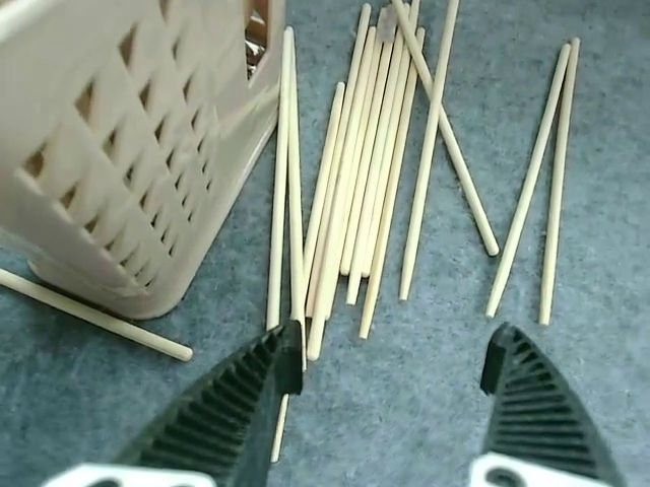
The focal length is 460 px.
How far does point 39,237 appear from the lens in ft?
0.362

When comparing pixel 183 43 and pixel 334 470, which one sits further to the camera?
pixel 334 470

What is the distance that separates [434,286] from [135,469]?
0.169m

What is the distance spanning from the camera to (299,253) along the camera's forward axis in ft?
0.697

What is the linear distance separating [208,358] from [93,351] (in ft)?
0.153

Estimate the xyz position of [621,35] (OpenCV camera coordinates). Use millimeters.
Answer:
(188, -139, 303)

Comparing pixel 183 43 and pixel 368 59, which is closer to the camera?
pixel 183 43

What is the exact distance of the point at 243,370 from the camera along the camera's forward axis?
104 millimetres

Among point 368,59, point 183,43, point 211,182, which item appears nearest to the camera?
point 183,43

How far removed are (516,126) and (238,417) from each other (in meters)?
0.234

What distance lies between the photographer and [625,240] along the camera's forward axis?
0.249 meters

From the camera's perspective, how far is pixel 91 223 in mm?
116

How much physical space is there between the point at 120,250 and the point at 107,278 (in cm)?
2.0

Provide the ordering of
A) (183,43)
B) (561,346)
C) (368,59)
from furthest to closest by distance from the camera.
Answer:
(368,59)
(561,346)
(183,43)

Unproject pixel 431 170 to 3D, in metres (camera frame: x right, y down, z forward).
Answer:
(0.050, -0.039, 0.246)

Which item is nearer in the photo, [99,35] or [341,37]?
[99,35]

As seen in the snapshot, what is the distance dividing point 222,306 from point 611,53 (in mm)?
288

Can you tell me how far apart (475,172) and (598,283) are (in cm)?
8.5

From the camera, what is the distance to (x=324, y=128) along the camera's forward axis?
0.244 metres

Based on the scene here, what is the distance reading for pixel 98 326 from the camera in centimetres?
19.5

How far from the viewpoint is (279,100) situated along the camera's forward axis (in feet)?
0.778

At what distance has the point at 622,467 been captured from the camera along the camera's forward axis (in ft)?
0.681

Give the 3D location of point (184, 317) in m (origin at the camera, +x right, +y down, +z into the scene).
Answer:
(-0.067, 0.032, 0.201)
